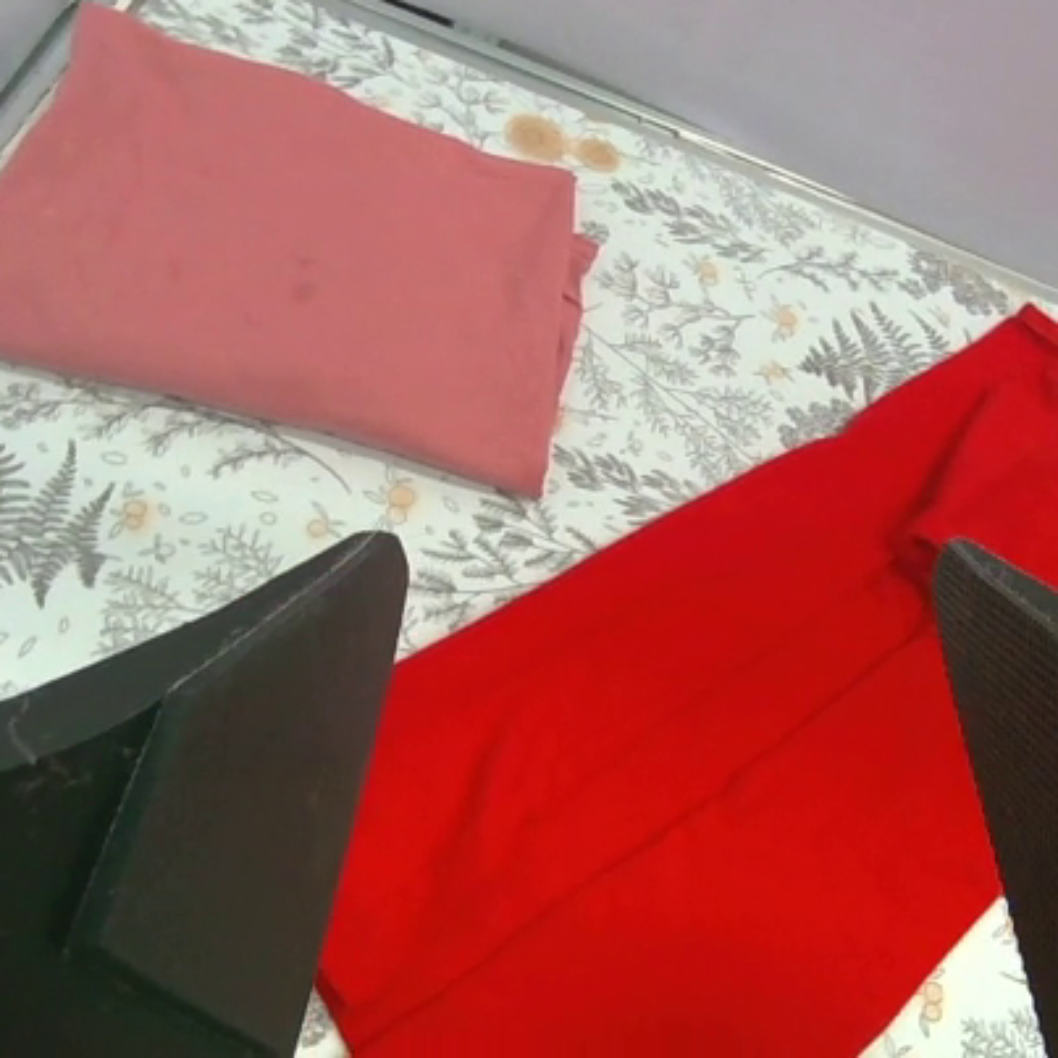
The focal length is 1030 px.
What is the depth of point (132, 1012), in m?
0.079
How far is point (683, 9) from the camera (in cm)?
64.9
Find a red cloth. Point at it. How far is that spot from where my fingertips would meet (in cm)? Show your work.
Where the fingertips would meet: at (660, 562), depth ≈ 14.9 cm
Red cloth: at (670, 820), depth ≈ 46.7 cm
Forward = object depth − fingertip depth = 46.7 − 14.9 = 31.8 cm
Right of the fingertips ≈ 0.2 cm
Down from the fingertips ≈ 15.6 cm
Straight-line distance = √(forward² + right² + down²) = √(31.8² + 0.2² + 15.6²) = 35.4 cm
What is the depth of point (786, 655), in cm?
52.7
